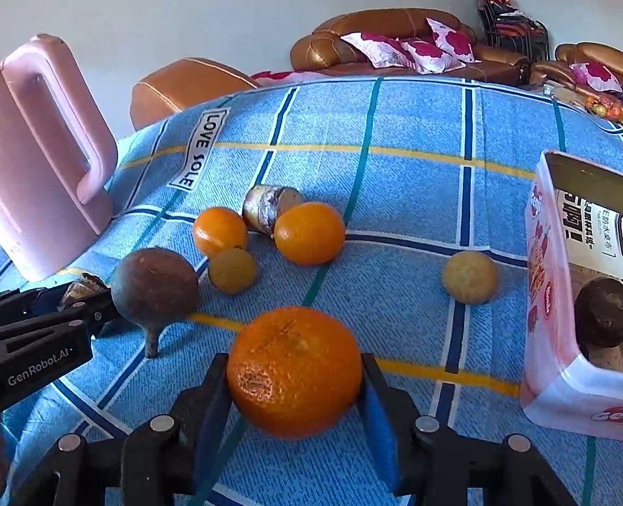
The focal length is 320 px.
Who's closer to the camera, the orange at (294, 372) or the point at (396, 97)? -> the orange at (294, 372)
What's the distance to the point at (472, 57) from the camera position? -> 220 cm
What's the depth to the point at (144, 297)? -> 14 cm
Estimate depth: the point at (391, 383). -> 13 cm
How far away from the viewer does the point at (458, 294) sit? -> 15 cm
Calculate the distance from the point at (144, 297) to the point at (360, 361). -> 10 cm
Which would the camera see as farther away: the point at (360, 361) or the point at (483, 49)? -> the point at (483, 49)
